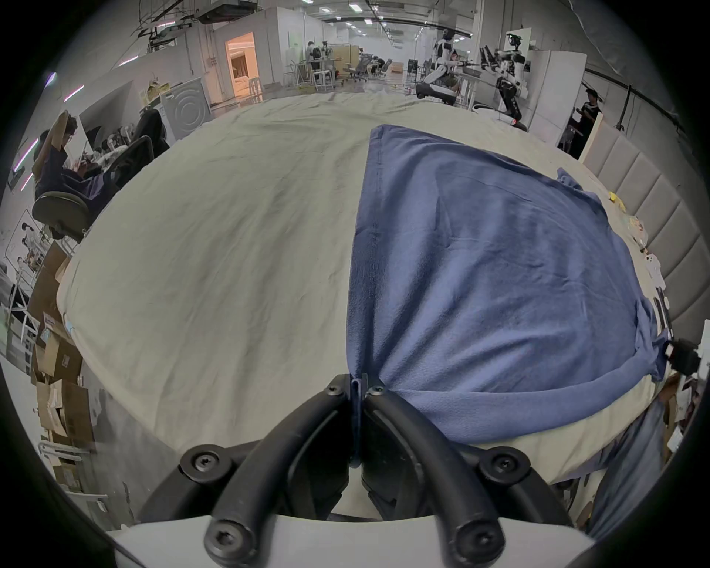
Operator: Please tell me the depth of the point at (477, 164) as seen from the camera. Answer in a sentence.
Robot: The picture puts the point at (477, 164) at a depth of 29.2 cm.
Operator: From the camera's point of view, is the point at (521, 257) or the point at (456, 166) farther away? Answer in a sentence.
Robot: Depth comparison of the point at (456, 166) and the point at (521, 257): the farther is the point at (456, 166).
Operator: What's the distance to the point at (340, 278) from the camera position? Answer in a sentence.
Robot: The picture puts the point at (340, 278) at a depth of 16.9 cm.
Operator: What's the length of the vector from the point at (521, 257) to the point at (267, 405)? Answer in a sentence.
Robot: The direct distance between the point at (521, 257) and the point at (267, 405) works out to 27.8 cm.
